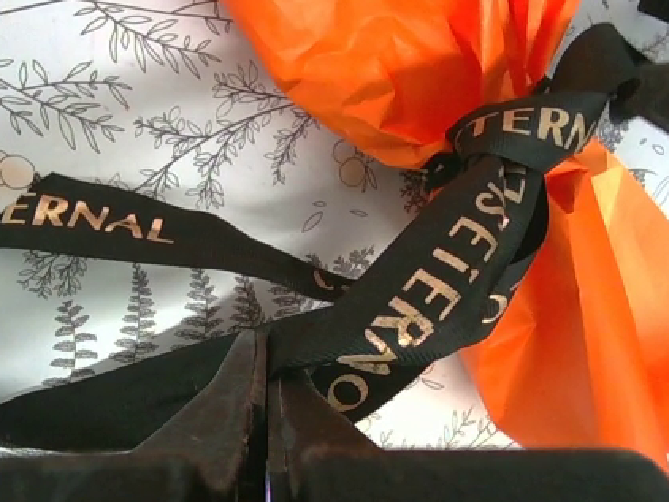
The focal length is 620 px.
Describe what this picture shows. A black ribbon with gold lettering is tied around crinkled orange wrapping on a white surface printed with plants, with dark gripper fingers at the bottom edge.
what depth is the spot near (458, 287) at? around 5.7in
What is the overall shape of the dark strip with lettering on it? long, flat and narrow
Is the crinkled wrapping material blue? No, it's orange.
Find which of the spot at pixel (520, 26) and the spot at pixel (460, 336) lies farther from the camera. the spot at pixel (520, 26)
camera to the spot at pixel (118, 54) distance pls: around 6.6in
